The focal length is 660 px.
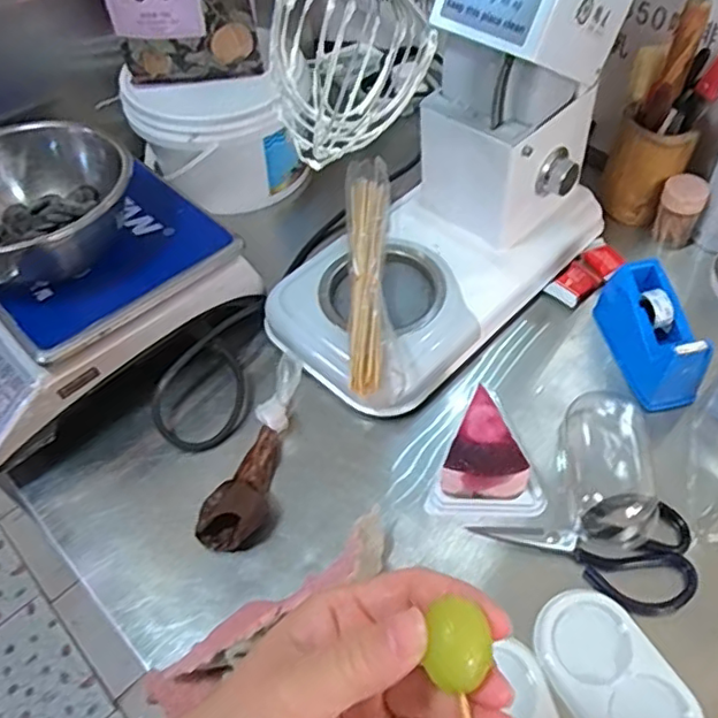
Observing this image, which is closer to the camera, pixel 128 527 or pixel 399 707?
pixel 399 707

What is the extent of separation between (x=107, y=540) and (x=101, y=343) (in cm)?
18.3

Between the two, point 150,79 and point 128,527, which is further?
point 150,79

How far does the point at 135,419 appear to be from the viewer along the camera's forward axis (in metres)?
0.703

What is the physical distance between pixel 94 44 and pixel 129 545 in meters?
0.654

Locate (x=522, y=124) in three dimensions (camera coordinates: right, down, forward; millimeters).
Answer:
(166, -238, 646)

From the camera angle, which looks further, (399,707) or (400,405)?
(400,405)

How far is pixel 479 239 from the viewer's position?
2.508ft

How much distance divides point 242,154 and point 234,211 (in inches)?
3.76

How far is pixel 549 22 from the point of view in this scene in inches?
22.08

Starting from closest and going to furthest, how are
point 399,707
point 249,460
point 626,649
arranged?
point 399,707 → point 626,649 → point 249,460

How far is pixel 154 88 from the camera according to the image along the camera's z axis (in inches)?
31.72

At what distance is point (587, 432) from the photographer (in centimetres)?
62.9

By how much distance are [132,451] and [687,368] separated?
0.559 meters

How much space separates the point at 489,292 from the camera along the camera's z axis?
0.724m

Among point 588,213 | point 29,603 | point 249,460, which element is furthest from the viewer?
point 29,603

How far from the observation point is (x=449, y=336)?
0.689 metres

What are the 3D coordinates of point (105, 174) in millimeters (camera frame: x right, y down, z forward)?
(-258, -190, 681)

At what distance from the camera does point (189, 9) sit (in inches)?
29.26

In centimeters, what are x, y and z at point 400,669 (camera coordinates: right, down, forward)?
(1.4, 10.1, 22.2)

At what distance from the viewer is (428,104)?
2.285 ft

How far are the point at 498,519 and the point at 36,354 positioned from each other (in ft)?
1.462

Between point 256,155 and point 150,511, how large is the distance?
44.1cm
